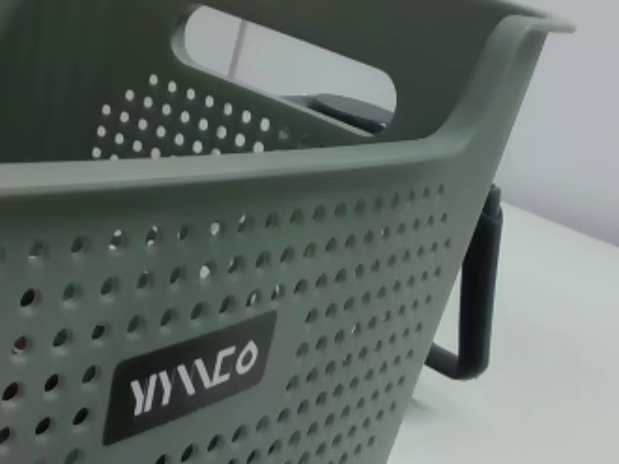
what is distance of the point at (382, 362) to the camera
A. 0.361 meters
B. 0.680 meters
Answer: A
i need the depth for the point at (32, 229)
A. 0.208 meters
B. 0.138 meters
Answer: A
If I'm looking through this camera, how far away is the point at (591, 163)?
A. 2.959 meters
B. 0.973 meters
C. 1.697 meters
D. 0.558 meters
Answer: B
